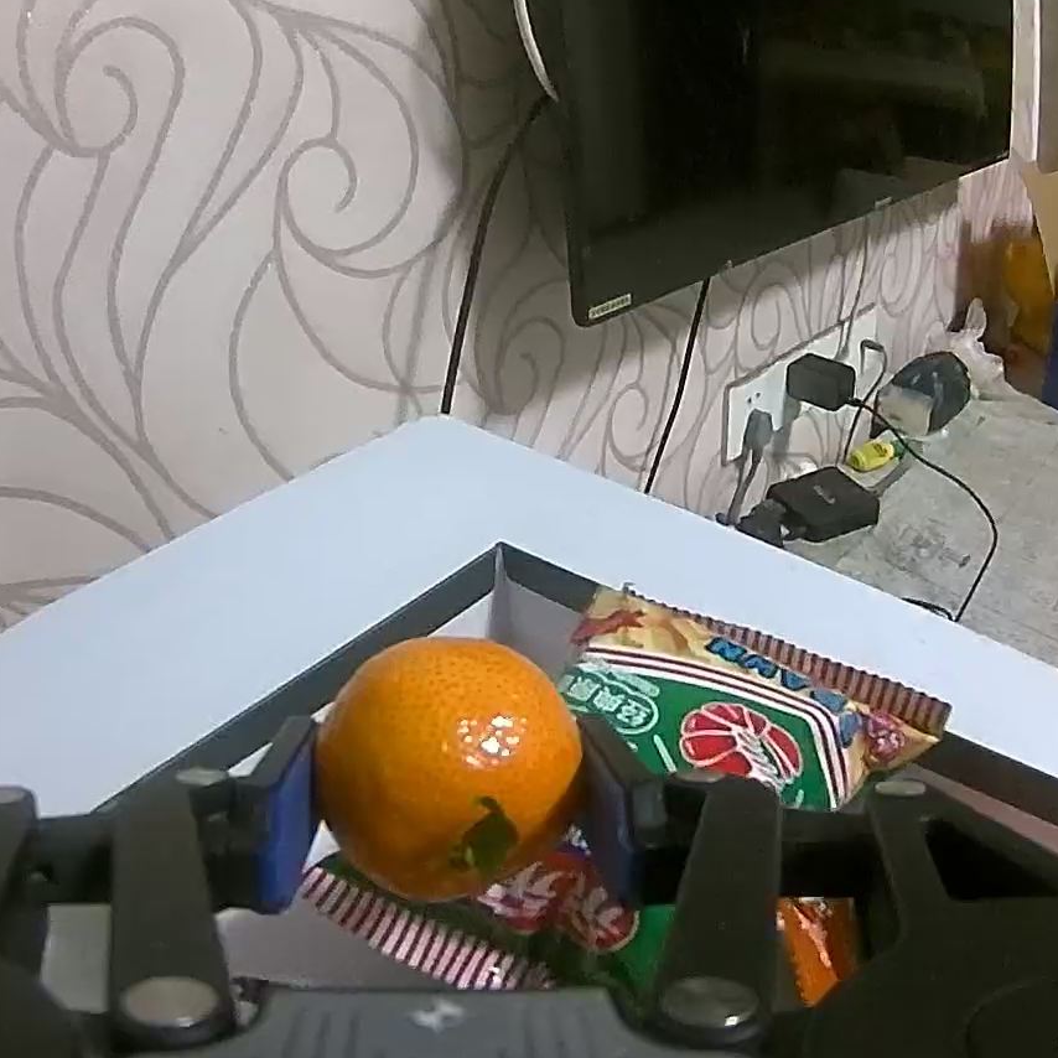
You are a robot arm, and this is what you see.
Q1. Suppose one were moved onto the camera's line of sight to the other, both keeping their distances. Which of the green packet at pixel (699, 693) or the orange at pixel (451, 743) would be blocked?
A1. the green packet

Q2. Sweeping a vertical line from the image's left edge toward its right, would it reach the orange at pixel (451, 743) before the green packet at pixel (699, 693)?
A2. yes

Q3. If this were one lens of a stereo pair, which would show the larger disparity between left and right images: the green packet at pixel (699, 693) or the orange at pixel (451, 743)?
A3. the orange

